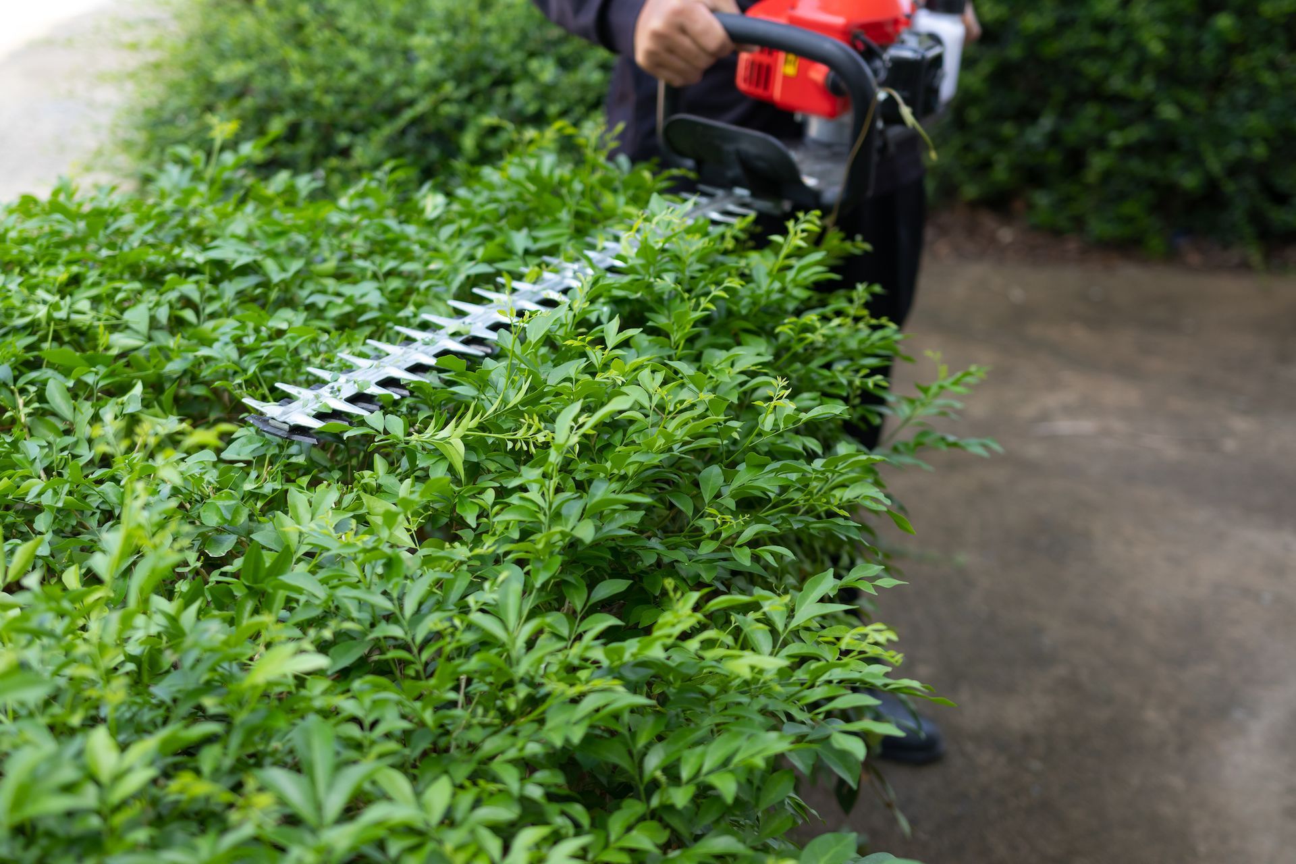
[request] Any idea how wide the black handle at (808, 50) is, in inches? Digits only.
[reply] 7.9
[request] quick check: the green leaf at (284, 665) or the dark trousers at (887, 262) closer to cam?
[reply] green leaf
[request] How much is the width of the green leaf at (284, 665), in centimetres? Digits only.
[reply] 2.0
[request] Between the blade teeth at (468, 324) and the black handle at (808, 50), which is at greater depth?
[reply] black handle
